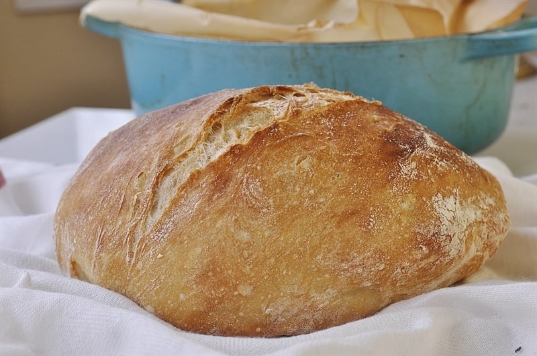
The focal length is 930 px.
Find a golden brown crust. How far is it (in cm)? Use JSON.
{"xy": [276, 212], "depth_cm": 47.5}
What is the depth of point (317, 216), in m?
0.476
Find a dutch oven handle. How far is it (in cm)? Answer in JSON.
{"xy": [101, 26], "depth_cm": 72.2}
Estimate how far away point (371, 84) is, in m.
0.641
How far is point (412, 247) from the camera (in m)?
0.480
